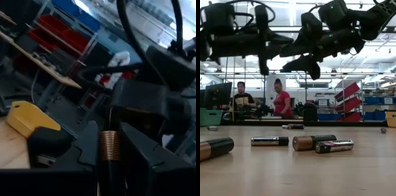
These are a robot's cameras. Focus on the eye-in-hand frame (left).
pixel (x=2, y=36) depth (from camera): 2.65 metres.
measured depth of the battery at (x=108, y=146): 0.09 metres.
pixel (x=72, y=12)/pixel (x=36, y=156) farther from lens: Pixel (x=72, y=12).
